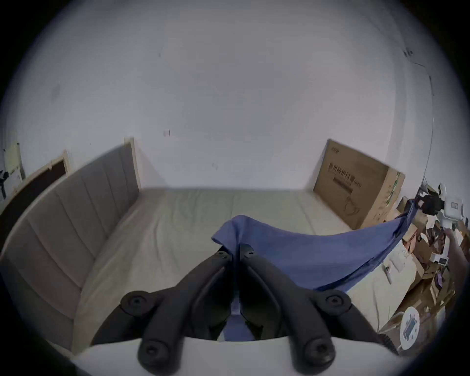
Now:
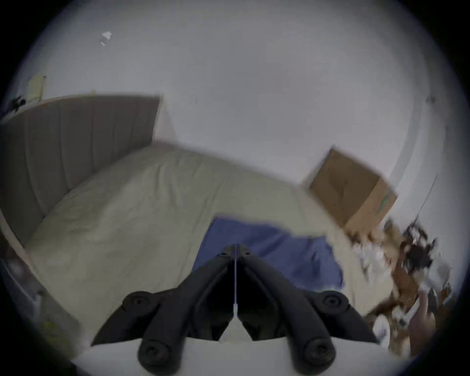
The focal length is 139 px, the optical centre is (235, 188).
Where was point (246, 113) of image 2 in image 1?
[228, 133]
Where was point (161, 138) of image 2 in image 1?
[148, 186]
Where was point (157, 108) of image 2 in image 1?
[132, 153]
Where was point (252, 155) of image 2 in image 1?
[246, 176]
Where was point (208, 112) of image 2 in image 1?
[187, 145]
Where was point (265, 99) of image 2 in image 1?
[245, 111]
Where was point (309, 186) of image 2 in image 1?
[313, 189]
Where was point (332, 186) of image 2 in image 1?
[337, 184]
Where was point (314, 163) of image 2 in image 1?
[313, 164]
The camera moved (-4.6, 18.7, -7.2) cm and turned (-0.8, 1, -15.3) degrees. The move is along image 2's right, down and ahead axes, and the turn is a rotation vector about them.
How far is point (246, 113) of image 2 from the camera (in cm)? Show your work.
Same point in image 1: (228, 133)
Lens distortion: too large to triangulate
Estimated depth ~ 94.0 cm
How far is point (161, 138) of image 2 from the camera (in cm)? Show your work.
Same point in image 1: (148, 186)
Lens distortion: too large to triangulate
Estimated depth ~ 102.7 cm
